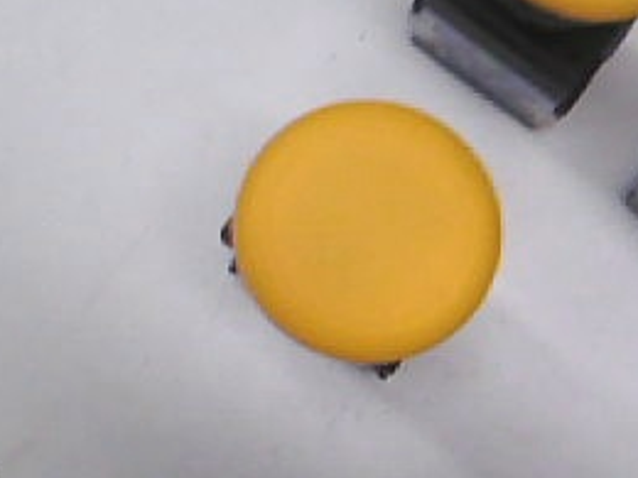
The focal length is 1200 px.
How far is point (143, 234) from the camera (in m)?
0.244
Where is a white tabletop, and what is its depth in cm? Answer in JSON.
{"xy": [1, 177], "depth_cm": 24.3}
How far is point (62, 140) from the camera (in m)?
0.245
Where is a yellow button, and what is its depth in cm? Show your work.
Location: (369, 226)
Endpoints: (274, 137), (462, 324)
Size in pixels = √((462 - 274)² + (324 - 137)²) = 265 px
Actual size ≈ 3.8 cm
Depth = focal length · actual size / size in pixels = 1200 · 3.8 / 265 = 17.2 cm
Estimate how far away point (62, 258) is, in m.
0.242
